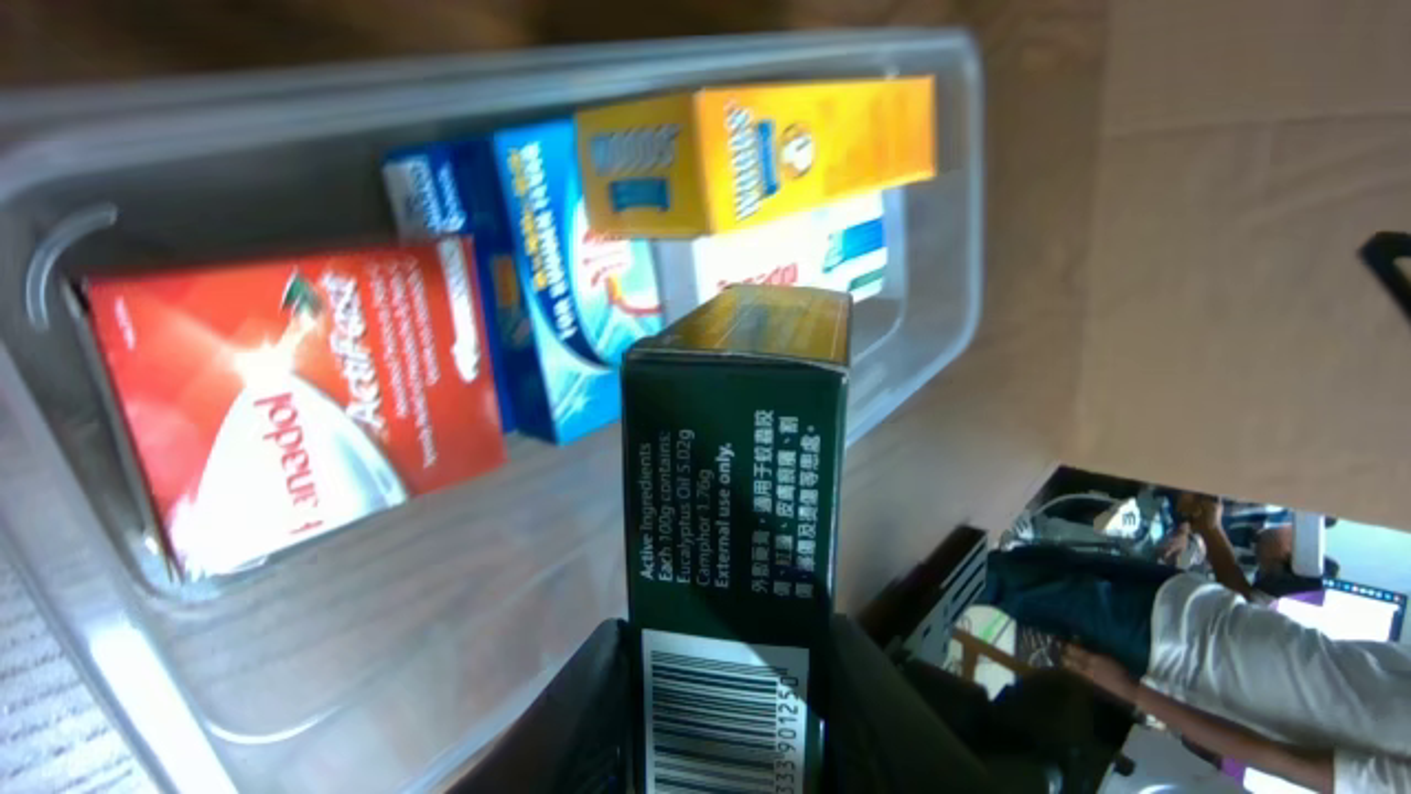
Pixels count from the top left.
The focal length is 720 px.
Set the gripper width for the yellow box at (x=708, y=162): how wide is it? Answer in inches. ~1.5 inches
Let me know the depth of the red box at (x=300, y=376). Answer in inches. ~6.8 inches
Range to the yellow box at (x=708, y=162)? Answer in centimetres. ~20.0 centimetres
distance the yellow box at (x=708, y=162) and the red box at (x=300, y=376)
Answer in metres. ~0.119 metres
